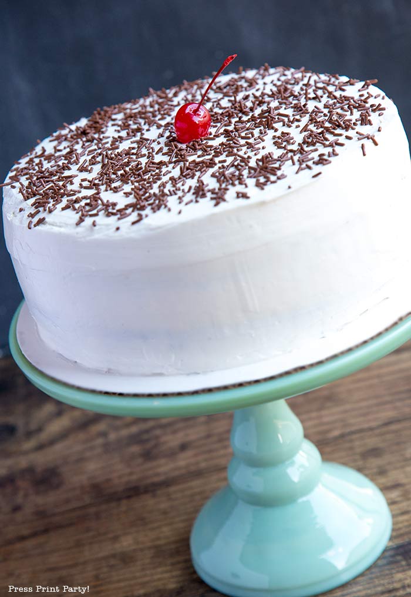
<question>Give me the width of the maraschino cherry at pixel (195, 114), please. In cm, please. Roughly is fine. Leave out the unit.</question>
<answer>2</answer>
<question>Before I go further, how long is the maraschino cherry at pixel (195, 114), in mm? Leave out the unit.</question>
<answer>54</answer>
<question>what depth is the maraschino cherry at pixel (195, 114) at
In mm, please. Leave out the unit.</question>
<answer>643</answer>
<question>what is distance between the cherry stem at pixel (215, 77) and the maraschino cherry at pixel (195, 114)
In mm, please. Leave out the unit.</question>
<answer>22</answer>
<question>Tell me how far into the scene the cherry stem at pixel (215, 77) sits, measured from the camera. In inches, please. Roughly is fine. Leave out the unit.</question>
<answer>25</answer>
